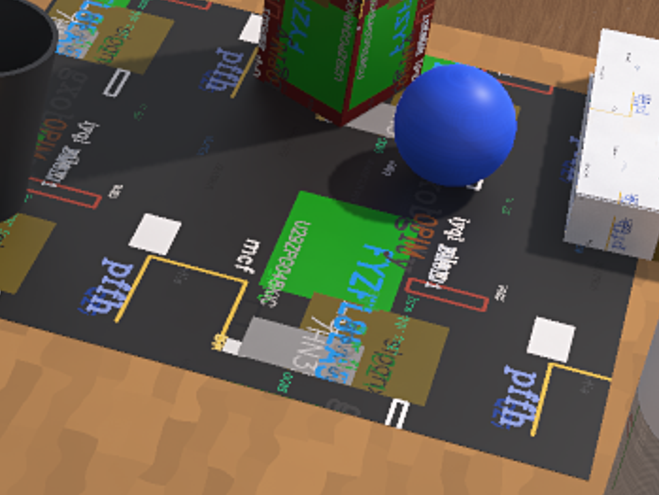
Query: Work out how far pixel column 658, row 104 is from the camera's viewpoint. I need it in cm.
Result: 122.3 cm.
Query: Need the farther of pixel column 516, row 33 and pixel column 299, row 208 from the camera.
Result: Pixel column 516, row 33 is further.
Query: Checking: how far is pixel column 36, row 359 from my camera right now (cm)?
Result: Approximately 103.5 cm.
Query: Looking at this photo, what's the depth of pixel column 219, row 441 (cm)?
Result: 100.9 cm, roughly.
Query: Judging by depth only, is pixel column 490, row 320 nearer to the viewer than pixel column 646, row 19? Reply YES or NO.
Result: YES
